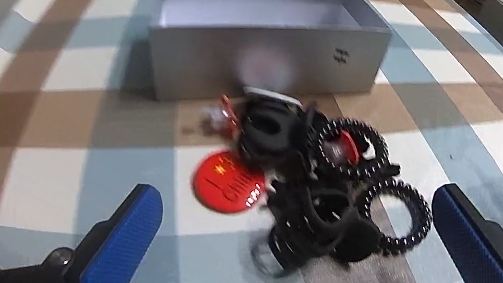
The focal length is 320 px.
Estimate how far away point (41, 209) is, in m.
0.141
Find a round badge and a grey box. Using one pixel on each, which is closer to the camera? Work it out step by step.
Round badge: at (224, 185), depth ≈ 18.1 cm
Grey box: at (222, 34), depth ≈ 20.7 cm
Comparison: 18.1 < 20.7
Closer: round badge
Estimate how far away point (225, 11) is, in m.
0.295
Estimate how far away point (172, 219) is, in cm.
16.3
